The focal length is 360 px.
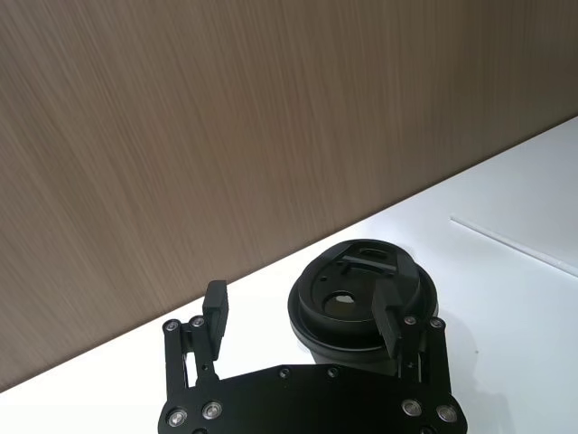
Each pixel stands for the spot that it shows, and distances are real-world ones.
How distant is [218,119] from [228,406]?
29.0 centimetres

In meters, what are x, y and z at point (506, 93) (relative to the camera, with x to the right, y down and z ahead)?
(0.317, -0.182, 0.511)

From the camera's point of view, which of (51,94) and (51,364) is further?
(51,364)

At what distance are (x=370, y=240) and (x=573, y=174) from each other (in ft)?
1.279

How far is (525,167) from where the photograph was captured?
1.624ft

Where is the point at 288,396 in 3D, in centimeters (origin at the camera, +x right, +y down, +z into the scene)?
(0.0, 5.7, 11.4)

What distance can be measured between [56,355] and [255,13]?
0.394m

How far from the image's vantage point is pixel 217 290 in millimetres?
169

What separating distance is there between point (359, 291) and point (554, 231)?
29.2cm

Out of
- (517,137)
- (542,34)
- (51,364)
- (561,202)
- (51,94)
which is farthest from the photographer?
(517,137)

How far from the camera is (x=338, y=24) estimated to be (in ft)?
1.206

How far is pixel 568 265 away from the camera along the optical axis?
0.325m

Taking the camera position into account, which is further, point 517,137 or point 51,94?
point 517,137

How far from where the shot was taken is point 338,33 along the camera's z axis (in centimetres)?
37.1

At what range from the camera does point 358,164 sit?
0.443 metres

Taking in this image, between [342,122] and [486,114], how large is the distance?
9.74 inches

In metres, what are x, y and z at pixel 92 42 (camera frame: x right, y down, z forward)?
(-0.158, -0.142, 0.285)

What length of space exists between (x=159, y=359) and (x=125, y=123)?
0.225 meters

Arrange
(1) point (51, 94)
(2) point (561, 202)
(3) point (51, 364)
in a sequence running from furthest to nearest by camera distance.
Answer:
1. (2) point (561, 202)
2. (3) point (51, 364)
3. (1) point (51, 94)

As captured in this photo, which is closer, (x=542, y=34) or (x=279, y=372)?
(x=279, y=372)

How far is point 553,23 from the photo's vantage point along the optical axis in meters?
0.501

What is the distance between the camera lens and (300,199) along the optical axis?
42.5cm

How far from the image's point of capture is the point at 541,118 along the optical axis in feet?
1.863
